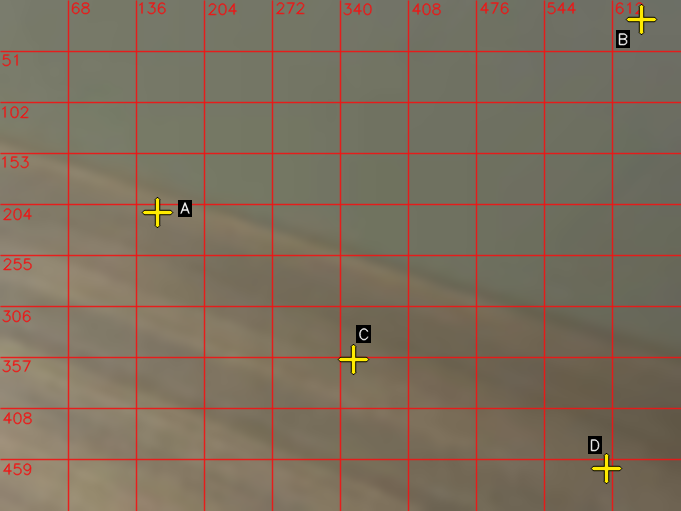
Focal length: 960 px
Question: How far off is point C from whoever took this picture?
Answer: 528 millimeters

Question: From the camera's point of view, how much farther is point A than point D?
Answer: 132 millimeters

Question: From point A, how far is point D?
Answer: 307 millimeters

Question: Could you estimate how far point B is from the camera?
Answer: 561 millimeters

